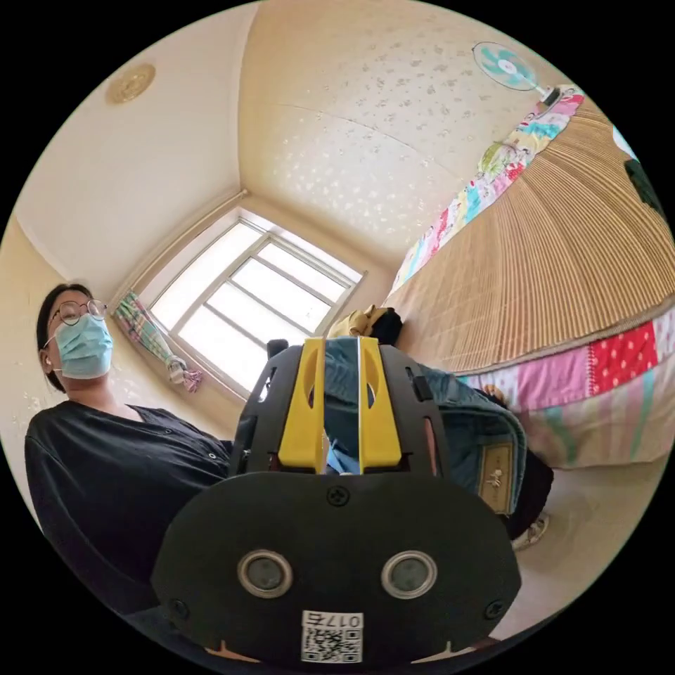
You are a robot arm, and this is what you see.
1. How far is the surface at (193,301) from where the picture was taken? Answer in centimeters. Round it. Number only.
182
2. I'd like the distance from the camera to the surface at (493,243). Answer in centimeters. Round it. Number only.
43
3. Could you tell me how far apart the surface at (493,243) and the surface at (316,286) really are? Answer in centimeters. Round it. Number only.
191
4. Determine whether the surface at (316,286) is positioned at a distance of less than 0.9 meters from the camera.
no
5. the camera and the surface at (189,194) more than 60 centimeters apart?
yes
